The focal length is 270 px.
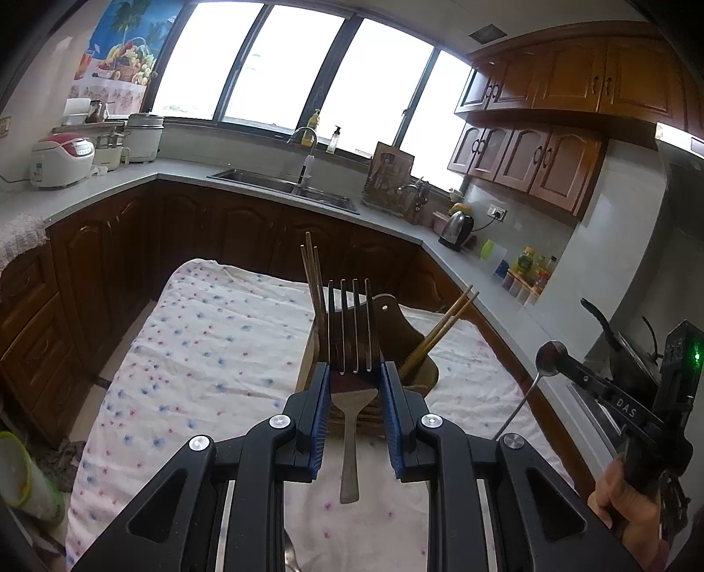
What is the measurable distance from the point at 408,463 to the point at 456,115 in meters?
2.274

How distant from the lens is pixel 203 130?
1358 millimetres

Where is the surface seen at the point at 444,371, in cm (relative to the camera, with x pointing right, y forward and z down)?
(18.8, 53.7, 15.1)

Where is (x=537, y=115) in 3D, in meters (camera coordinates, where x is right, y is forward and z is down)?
(0.877, 0.851, -0.887)

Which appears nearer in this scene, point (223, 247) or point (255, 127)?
point (223, 247)

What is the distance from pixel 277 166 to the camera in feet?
5.179

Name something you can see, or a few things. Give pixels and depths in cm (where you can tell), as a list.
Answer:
- sink (286, 189)
- metal fork (352, 335): 13.2 cm
- table (211, 335): 39.5 cm
- kettle (460, 225): 139.7 cm
- wooden utensil holder (409, 335): 33.3 cm
- rice cooker (62, 161)

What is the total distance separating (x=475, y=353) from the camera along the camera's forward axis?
25.08 inches

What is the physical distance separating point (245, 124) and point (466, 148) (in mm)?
1536

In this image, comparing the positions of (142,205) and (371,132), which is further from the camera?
(371,132)

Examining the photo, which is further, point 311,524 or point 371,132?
point 371,132

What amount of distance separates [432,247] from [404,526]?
1.242 metres

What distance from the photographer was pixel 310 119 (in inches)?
55.70

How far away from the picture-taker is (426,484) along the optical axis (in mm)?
296

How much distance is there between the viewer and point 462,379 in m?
0.530

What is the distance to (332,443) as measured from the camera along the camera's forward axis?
0.317 meters

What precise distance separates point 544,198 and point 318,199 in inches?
45.90

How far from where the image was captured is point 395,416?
8.0 cm
